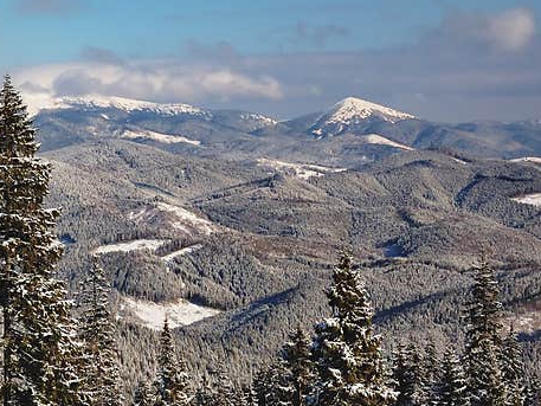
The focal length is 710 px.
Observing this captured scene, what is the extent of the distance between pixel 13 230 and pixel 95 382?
59.4 feet

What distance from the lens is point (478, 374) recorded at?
142 ft

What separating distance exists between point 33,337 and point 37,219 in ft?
14.2

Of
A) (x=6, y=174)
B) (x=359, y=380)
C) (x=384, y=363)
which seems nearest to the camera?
(x=6, y=174)

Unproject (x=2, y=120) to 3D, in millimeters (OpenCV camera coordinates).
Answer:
(-9673, -2997, 25012)

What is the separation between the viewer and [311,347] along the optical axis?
31560 millimetres

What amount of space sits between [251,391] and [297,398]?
39817 millimetres

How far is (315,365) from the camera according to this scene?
105 ft

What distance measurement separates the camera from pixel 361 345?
30.7m

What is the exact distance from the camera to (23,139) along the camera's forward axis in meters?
25.0

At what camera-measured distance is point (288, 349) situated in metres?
37.3

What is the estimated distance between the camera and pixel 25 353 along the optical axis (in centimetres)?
2506

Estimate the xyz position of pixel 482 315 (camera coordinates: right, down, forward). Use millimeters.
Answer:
(13424, 7242, 46325)

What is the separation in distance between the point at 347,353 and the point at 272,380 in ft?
131

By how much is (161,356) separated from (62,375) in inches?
541

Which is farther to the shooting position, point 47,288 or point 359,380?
point 359,380

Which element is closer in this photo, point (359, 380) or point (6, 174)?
point (6, 174)

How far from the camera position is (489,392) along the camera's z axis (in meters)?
41.7

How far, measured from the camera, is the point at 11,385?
2483 centimetres

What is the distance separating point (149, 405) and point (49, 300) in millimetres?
22274

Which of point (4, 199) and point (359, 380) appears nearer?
point (4, 199)

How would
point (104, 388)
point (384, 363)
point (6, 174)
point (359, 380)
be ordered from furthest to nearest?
point (104, 388), point (384, 363), point (359, 380), point (6, 174)

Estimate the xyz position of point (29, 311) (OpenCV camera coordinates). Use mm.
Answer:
(-8757, 3951, 24814)
